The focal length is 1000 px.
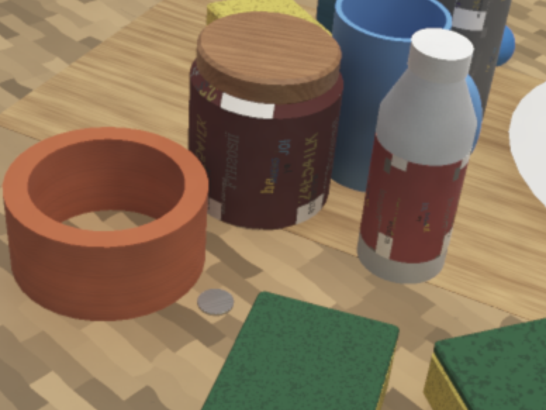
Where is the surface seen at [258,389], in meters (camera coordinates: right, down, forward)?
(-0.006, 0.077, 0.417)

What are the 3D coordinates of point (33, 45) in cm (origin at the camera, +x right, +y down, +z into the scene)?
(-16.2, -10.8, 70.1)

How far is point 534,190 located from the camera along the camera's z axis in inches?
23.07

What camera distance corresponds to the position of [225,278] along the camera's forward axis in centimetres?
53.0

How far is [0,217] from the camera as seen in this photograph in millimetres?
556

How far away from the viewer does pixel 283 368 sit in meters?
0.427

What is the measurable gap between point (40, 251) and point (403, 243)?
0.180 m

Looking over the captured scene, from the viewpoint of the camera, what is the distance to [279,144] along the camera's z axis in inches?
20.43

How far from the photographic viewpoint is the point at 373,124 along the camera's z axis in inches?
22.32

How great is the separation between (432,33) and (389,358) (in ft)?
0.525

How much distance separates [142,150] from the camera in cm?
54.0

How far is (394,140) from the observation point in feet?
1.595
